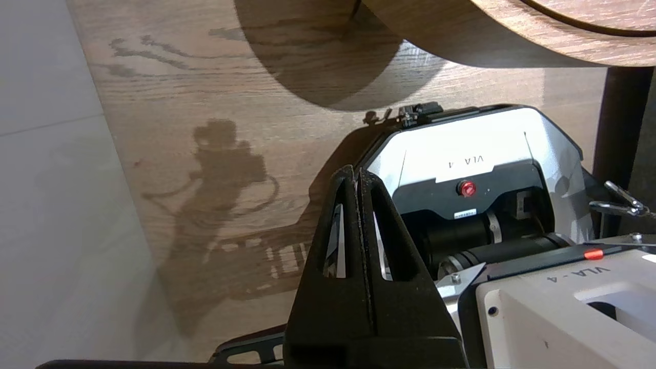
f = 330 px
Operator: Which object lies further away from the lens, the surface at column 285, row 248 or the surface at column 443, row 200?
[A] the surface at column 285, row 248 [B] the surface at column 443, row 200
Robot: [A]
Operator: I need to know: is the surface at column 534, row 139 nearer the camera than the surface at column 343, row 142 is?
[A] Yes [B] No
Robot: [A]
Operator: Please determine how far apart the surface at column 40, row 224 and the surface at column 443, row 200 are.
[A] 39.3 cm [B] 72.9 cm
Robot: [B]
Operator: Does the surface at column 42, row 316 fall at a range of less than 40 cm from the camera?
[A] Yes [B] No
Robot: [B]
